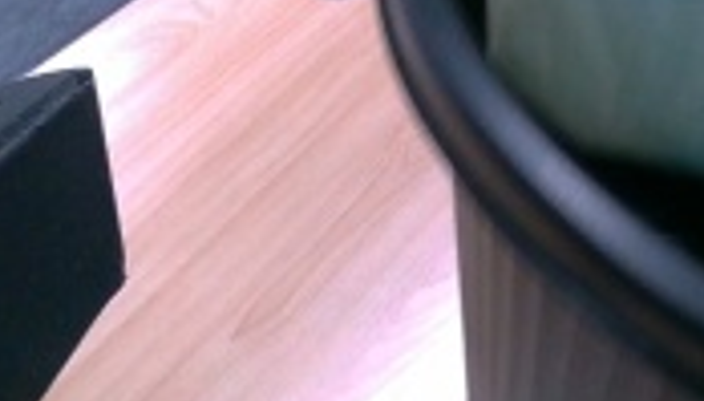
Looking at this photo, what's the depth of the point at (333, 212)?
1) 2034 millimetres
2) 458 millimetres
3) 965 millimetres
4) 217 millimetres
2)
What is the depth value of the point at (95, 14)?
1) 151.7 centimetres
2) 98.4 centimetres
1)
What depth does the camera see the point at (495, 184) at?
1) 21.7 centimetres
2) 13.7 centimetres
2)
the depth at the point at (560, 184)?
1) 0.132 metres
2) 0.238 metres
1)
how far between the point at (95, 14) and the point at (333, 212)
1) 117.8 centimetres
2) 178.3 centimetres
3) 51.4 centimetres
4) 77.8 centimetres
1)
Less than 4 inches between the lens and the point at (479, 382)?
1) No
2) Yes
1)
